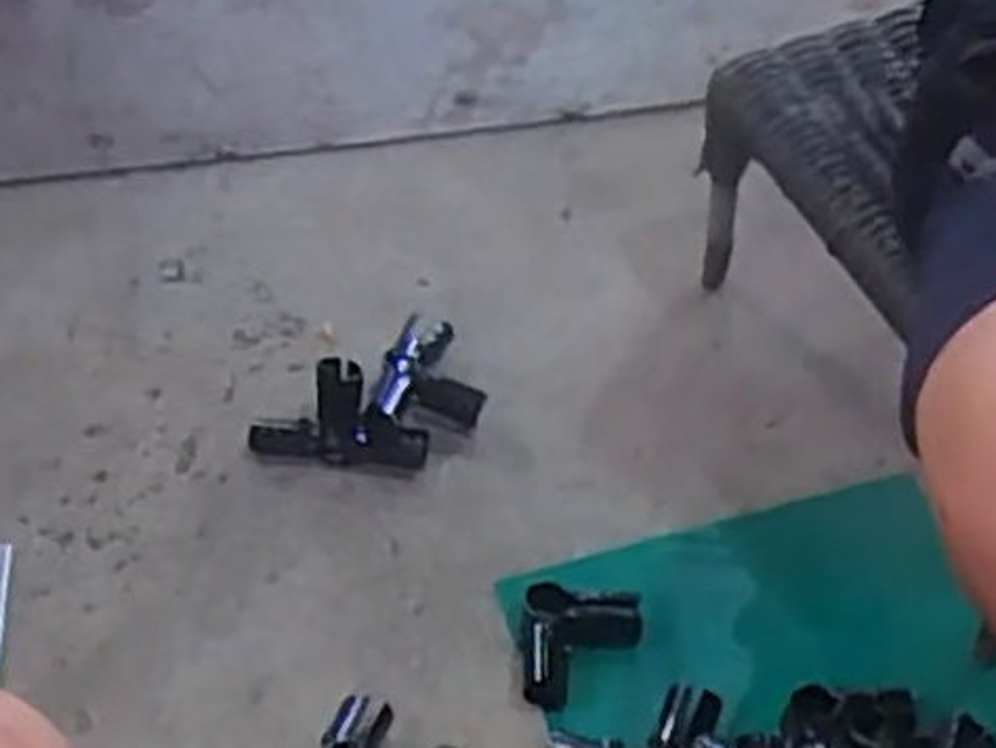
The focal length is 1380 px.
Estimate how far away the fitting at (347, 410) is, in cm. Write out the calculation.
Endpoints: (249, 429), (429, 446)
Real size ≈ 13.3 cm
Size in pixels = sqrt((429 - 249)^2 + (446 - 429)^2) = 181 px
Distance from the camera = focal length * real size / size in pixels = 1380 * 13.3 / 181 = 101.4 cm
